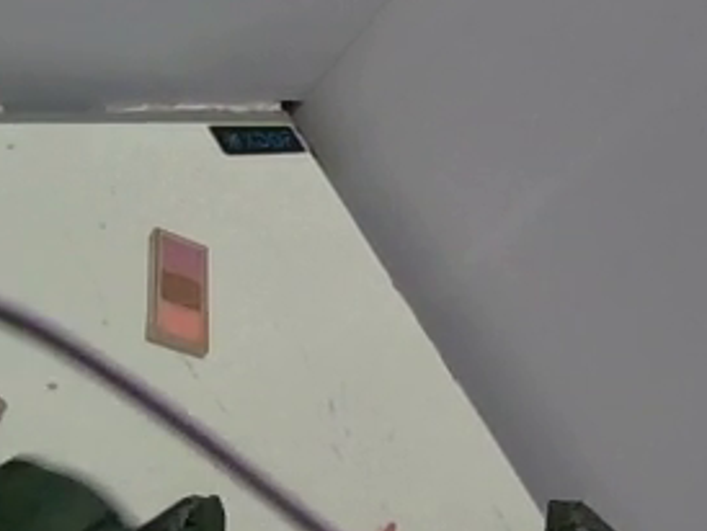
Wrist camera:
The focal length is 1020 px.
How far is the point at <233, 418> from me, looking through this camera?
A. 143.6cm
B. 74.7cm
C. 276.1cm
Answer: B
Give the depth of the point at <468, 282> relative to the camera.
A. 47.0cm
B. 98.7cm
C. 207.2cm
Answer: B
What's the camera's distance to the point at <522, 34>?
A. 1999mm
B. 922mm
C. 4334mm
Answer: B
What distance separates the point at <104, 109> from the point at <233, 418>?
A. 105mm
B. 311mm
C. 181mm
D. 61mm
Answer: B
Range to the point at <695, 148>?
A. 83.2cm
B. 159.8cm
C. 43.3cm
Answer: A
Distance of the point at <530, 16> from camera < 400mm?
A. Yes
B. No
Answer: B
